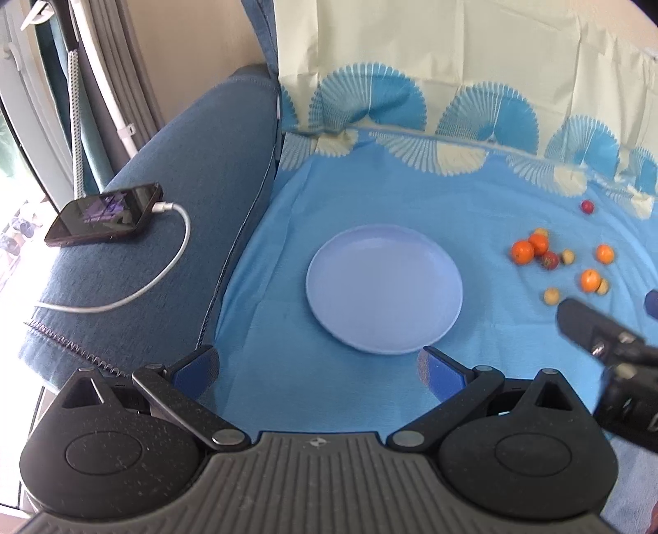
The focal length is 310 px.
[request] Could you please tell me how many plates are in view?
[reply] There is one plate in view.
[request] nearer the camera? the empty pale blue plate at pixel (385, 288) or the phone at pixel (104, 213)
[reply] The phone
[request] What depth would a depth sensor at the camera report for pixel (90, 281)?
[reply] 22.0 cm
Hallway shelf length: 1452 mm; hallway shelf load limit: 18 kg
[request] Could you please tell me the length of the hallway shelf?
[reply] 1452 mm
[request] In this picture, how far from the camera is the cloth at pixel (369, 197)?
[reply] 49.5 cm
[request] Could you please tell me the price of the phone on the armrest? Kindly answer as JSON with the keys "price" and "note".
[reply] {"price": null, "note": "The phone's price can't be told from the photo."}
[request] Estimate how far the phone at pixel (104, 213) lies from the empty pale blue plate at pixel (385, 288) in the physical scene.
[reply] 34.0 cm
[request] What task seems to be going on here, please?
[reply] It looks like the small tomato-like items are about to be picked up, perhaps to be put on the plate.
